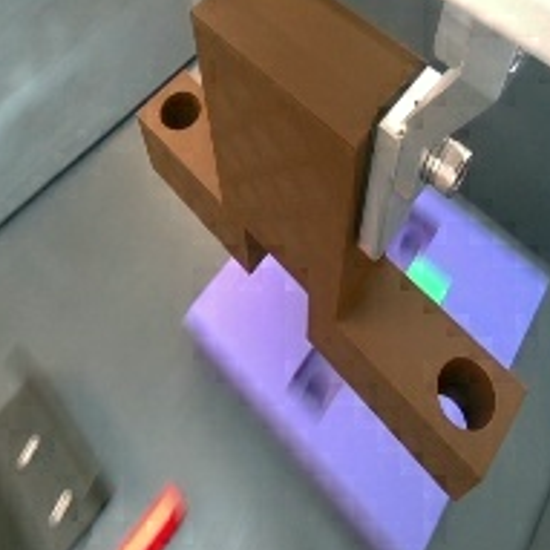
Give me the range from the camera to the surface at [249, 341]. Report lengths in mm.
382 millimetres

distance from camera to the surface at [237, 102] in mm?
126 millimetres

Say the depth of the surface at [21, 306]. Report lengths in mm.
455 millimetres

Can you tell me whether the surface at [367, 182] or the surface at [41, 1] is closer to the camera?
the surface at [367, 182]

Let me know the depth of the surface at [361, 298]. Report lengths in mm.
163 millimetres

